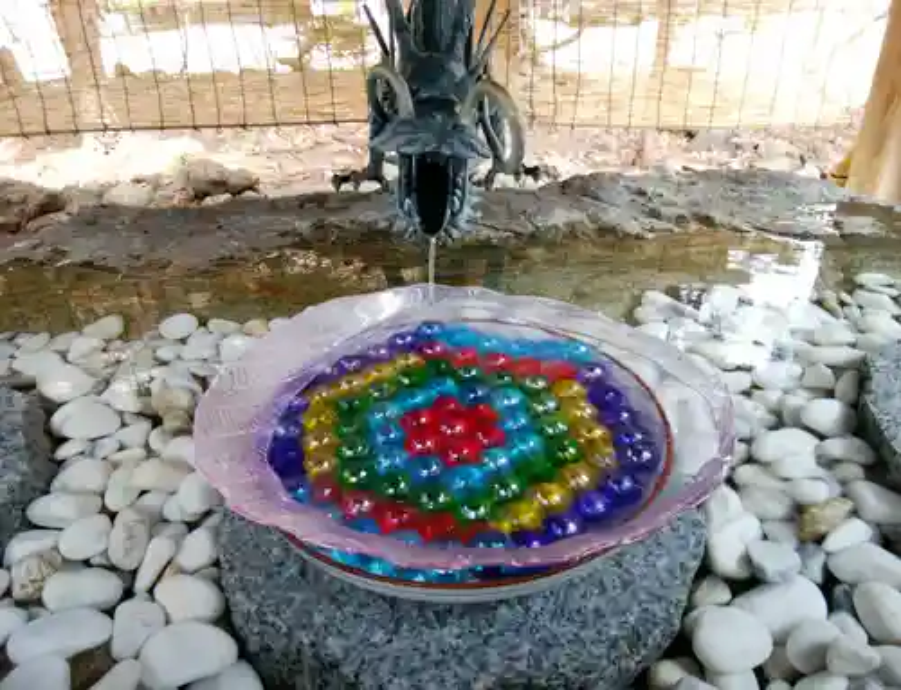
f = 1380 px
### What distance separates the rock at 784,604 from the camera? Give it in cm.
102.7

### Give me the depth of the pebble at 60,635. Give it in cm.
99.8

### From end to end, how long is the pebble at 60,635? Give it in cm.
7.8

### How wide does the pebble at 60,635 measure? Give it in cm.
3.4

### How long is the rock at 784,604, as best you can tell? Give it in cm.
6.7

